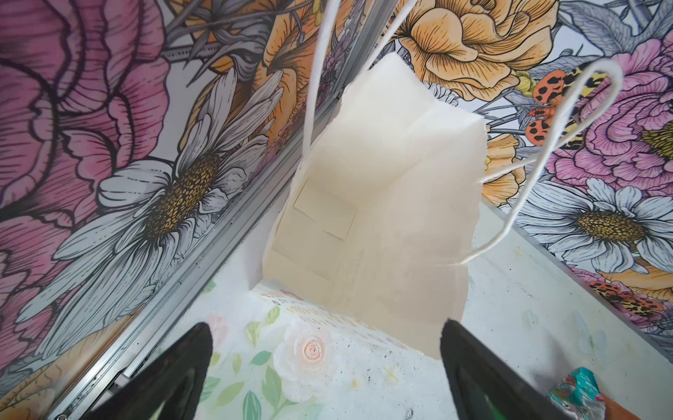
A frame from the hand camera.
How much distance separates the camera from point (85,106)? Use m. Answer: 0.11 metres
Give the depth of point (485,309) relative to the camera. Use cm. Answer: 49 centimetres
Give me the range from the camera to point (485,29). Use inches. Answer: 15 inches
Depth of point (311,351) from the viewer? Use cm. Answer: 36 centimetres
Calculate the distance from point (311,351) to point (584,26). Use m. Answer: 0.59 metres
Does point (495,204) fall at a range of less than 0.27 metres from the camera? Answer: no
